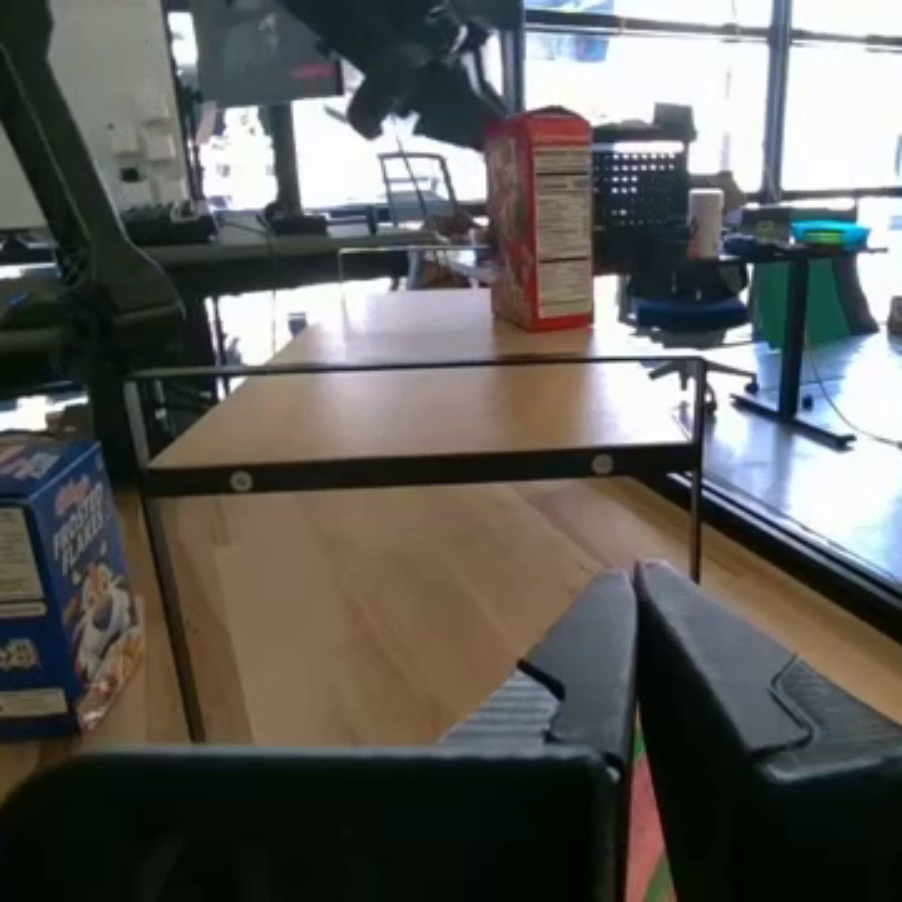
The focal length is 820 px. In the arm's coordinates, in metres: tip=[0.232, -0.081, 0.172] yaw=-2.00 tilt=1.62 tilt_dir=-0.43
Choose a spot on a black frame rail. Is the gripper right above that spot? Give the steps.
Black frame rail: pixel (642, 462)
Going straight down, the gripper lands: below the picture
Offset right in the picture ≈ 0.018 m
Offset up in the picture ≈ 0.181 m
Picture right, in the arm's axes = (cos(yaw), sin(yaw)) = (cos(-2.00), sin(-2.00)) = (-0.416, -0.909)
Picture up, in the arm's axes = (-sin(yaw), cos(yaw)) = (0.909, -0.416)
Move = offset right × picture right + offset up × picture up = 0.018 × (-0.416, -0.909) + 0.181 × (0.909, -0.416) = (0.157, -0.092) m
Target = tip + move = (0.232, -0.081) + (0.157, -0.092) = (0.389, -0.173) m
Length of the move = √(0.157² + (-0.092)²) = 0.182 m
Lined up (within 0.02 m)? 0.182 ≥ 0.02, so no
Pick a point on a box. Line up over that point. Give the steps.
Box: pixel (26, 529)
Going straight down, the gripper lands: below the picture
Offset right in the picture ≈ -0.232 m
Offset up in the picture ≈ 0.209 m
Picture right, in the arm's axes = (cos(yaw), sin(yaw)) = (cos(-2.00), sin(-2.00)) = (-0.416, -0.909)
Picture up, in the arm's axes = (-sin(yaw), cos(yaw)) = (0.909, -0.416)
Move = offset right × picture right + offset up × picture up = -0.232 × (-0.416, -0.909) + 0.209 × (0.909, -0.416) = (0.286, 0.124) m
Target = tip + move = (0.232, -0.081) + (0.286, 0.124) = (0.518, 0.043) m
Length of the move = √(0.286² + 0.124²) = 0.312 m
Lined up before moving (within 0.02 m)? 0.312 ≥ 0.02, so no
